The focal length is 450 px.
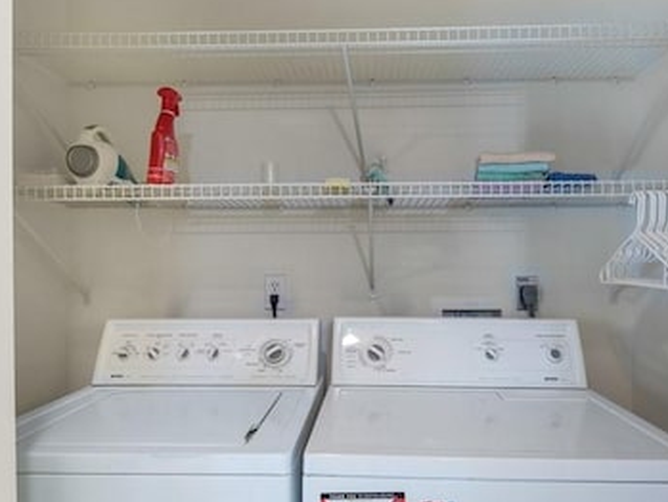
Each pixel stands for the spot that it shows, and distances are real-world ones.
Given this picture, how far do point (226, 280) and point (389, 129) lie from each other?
2.77 feet

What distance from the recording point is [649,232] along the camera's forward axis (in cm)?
121

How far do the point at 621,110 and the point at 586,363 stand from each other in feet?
3.05

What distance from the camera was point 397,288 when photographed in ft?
5.59

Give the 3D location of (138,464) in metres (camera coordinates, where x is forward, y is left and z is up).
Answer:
(0.92, 0.40, -0.44)

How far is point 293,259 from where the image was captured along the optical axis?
68.5 inches

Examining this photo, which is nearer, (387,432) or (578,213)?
(387,432)

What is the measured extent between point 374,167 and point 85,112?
113cm

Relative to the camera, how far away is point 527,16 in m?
1.64

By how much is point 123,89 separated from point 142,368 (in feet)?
3.48

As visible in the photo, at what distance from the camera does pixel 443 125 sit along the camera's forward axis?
1.69 meters

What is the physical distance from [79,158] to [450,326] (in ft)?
4.22

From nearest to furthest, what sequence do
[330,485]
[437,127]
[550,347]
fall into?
[330,485] → [550,347] → [437,127]

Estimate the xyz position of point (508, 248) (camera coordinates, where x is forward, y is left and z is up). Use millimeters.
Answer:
(1657, -658, 7)

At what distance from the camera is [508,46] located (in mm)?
1346

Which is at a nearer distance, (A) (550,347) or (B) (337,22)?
(A) (550,347)

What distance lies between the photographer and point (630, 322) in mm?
1599

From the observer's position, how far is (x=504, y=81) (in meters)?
1.65

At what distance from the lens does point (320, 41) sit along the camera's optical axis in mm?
1416

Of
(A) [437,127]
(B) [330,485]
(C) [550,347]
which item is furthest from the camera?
(A) [437,127]

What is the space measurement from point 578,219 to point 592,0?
2.54 feet

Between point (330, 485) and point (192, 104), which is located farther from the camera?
point (192, 104)

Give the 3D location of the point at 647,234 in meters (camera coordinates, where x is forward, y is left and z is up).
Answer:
(1.20, -0.87, 0.04)
